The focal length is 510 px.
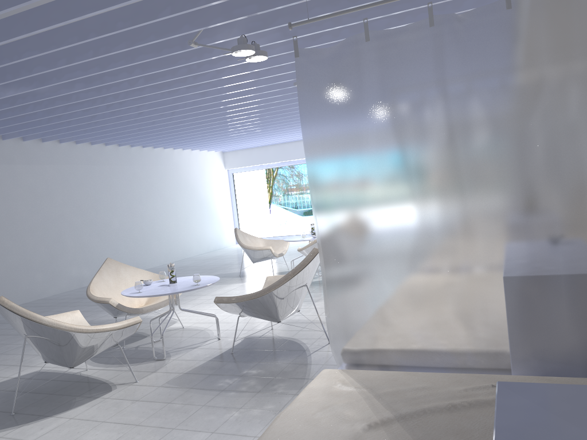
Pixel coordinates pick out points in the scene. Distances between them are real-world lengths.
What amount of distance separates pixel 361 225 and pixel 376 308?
38 centimetres

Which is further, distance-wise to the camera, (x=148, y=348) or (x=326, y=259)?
(x=148, y=348)

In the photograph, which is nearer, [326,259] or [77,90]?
[326,259]

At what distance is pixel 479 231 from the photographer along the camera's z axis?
6.99 feet

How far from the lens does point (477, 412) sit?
1682 millimetres

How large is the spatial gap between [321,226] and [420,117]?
658mm

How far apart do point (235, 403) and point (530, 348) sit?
5.62ft

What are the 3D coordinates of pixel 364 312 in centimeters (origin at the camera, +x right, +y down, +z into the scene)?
(33, 43, 235)

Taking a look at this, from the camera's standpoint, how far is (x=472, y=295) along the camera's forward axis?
7.12 feet

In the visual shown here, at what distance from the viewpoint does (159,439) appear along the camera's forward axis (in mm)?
2650

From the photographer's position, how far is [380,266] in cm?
229

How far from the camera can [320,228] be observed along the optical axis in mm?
2385

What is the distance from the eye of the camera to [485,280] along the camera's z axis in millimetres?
2143

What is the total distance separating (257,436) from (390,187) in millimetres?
1417

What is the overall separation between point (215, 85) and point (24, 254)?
433cm

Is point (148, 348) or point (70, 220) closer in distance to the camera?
point (148, 348)

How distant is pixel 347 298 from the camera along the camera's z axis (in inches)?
94.0

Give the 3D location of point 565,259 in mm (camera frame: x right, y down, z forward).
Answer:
(1069, 157, 1998)

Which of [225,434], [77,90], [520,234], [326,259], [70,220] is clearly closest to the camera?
[520,234]

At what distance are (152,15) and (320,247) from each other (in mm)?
2112

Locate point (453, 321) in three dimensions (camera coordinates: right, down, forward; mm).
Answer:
(691, 439, 2192)

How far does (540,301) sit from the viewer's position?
205 cm

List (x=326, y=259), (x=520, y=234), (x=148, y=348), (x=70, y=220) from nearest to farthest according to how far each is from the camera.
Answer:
(x=520, y=234) → (x=326, y=259) → (x=148, y=348) → (x=70, y=220)
